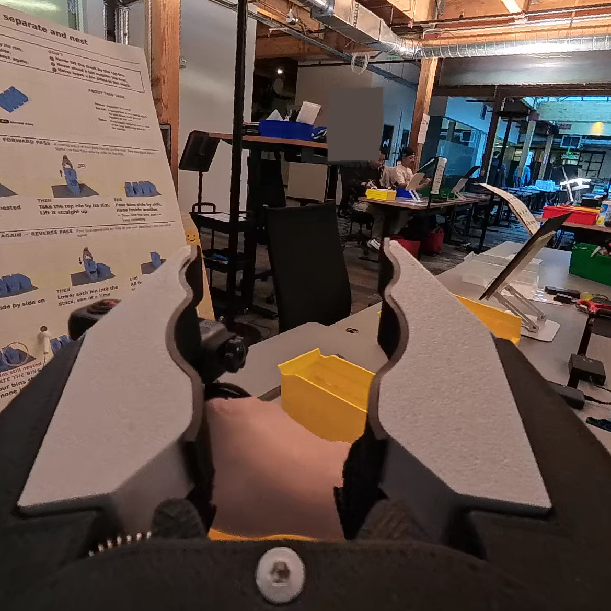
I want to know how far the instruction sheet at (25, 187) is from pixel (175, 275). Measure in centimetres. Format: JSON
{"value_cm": 43.4}

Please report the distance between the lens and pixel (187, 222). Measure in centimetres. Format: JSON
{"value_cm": 60.3}

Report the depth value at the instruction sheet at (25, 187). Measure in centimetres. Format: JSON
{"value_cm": 43.4}

